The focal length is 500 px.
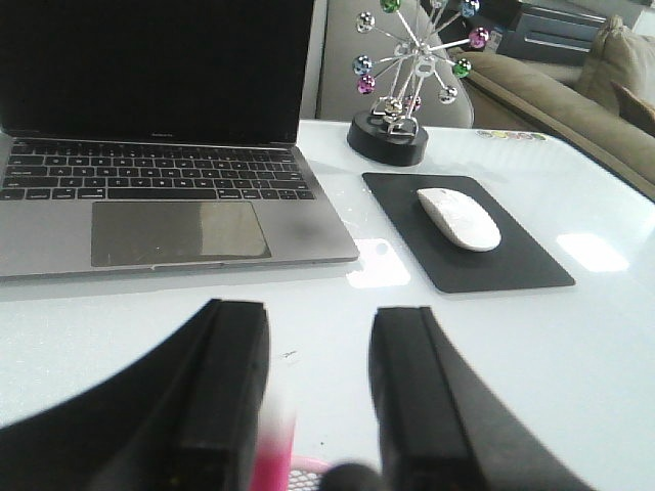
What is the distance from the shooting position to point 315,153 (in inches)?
24.29

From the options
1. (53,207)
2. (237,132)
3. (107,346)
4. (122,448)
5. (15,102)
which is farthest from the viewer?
(237,132)

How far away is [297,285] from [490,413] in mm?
338

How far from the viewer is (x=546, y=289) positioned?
48.8 centimetres

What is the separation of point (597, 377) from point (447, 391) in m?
0.385

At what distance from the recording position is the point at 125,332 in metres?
0.338

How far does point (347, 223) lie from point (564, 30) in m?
1.640

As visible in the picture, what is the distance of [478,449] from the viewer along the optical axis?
0.236ft

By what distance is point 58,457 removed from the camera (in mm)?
62

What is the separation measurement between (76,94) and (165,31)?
0.106m

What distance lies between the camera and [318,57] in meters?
0.869

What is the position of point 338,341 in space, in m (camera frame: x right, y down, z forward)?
(0.007, 0.088, 0.375)

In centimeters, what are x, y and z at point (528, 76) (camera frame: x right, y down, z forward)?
(56.8, -41.6, 143.5)

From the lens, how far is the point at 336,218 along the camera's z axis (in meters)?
0.490

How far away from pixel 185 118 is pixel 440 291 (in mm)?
320

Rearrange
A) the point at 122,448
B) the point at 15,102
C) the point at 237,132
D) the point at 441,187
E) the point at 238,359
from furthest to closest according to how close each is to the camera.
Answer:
the point at 441,187 > the point at 237,132 > the point at 15,102 > the point at 238,359 > the point at 122,448

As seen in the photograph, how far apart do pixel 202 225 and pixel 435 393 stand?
0.373 m

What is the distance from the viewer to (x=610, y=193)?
719 millimetres

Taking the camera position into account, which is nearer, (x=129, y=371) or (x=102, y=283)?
(x=129, y=371)

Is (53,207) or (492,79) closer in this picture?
(53,207)

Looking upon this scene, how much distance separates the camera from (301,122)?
685 mm

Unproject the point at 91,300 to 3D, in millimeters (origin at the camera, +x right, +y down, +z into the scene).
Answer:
(-166, 54, 354)

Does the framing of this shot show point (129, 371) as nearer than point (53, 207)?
Yes
